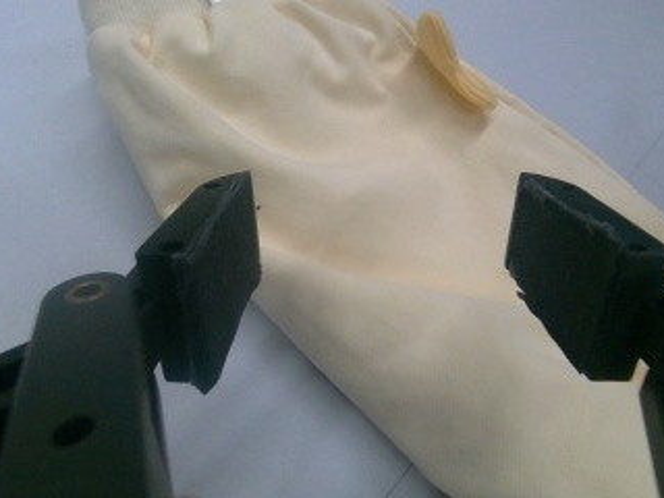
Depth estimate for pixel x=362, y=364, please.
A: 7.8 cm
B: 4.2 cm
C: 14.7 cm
C
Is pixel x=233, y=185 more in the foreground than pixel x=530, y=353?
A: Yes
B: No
A
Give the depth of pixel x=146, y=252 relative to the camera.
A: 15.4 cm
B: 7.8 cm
B
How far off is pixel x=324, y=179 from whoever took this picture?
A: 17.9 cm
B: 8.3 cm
A
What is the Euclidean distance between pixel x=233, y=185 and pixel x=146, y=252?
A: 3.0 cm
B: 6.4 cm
A
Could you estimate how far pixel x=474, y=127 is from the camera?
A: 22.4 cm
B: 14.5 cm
A
